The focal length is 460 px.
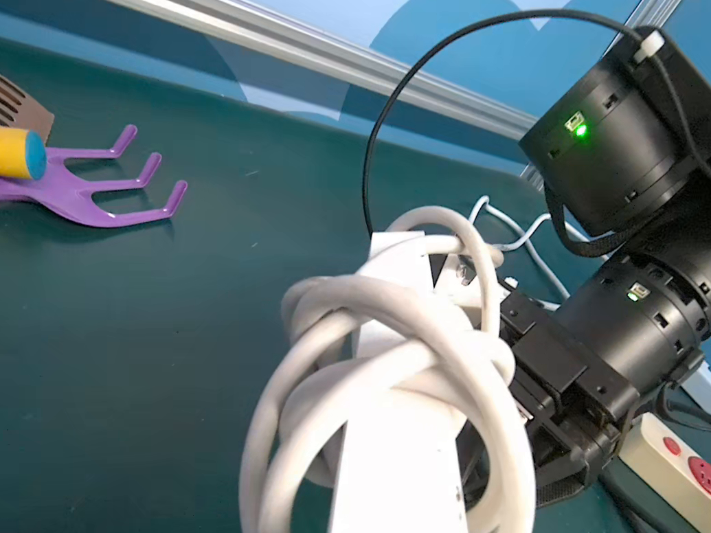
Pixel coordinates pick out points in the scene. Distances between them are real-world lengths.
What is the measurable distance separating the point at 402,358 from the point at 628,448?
0.35m

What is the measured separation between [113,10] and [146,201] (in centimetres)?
19.4

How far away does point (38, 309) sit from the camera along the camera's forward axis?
23.2cm

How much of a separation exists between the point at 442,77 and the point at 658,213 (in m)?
0.46

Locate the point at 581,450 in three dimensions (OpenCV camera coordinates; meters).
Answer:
(0.090, 0.069, 0.172)

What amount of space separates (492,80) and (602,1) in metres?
0.18

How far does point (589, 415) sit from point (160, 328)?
21.5cm

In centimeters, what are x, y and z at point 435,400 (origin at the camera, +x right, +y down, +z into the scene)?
(1.8, 2.9, 10.0)

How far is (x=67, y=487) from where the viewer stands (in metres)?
0.18

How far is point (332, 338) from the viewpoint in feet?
0.36

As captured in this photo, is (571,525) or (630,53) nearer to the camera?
(630,53)

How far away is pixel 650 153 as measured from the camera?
0.19 m

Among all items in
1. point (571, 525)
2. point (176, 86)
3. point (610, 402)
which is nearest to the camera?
point (610, 402)

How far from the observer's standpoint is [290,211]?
38.2 centimetres

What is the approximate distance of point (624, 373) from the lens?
0.19m

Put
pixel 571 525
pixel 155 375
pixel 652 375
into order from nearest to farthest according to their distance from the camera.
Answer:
1. pixel 652 375
2. pixel 155 375
3. pixel 571 525

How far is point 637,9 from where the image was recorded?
0.69 m

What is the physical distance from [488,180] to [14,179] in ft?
1.77

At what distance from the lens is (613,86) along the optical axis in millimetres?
193

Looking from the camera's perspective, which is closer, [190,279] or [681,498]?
[190,279]

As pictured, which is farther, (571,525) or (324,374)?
(571,525)

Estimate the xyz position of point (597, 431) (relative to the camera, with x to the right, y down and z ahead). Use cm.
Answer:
(9.9, 6.4, 17.6)

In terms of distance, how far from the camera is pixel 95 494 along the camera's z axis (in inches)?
7.27
